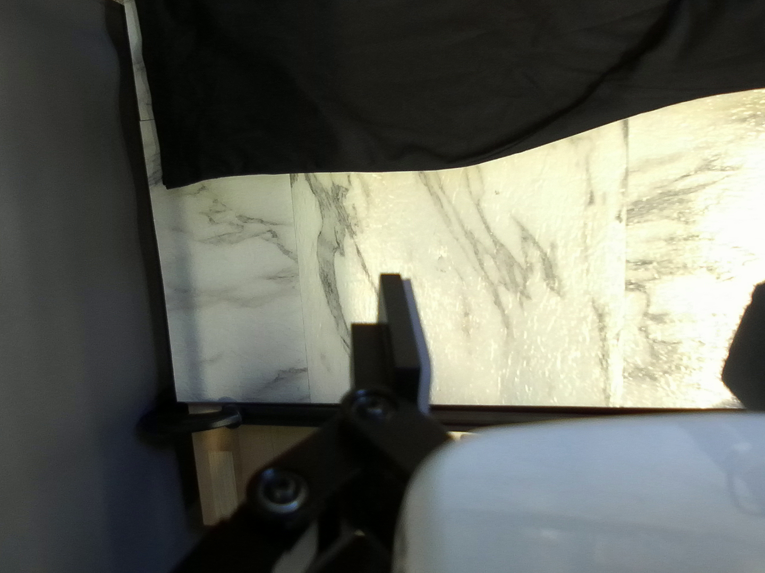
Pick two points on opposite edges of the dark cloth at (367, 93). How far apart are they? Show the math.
Actual size ≈ 51.4 cm
Endpoints: (151, 93), (719, 93)
Apparent size = 719 − 151 = 568 px
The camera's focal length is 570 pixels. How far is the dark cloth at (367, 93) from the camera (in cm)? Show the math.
Distance from the camera = focal length × actual size / apparent size = 570 × 51.4 / 568 = 51.6 cm
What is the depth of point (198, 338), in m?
0.629
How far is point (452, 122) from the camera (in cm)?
52.4
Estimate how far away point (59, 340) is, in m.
0.516
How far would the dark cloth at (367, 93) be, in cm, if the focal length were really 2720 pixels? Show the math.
Distance from the camera = focal length × actual size / apparent size = 2720 × 51.4 / 568 = 246.1 cm
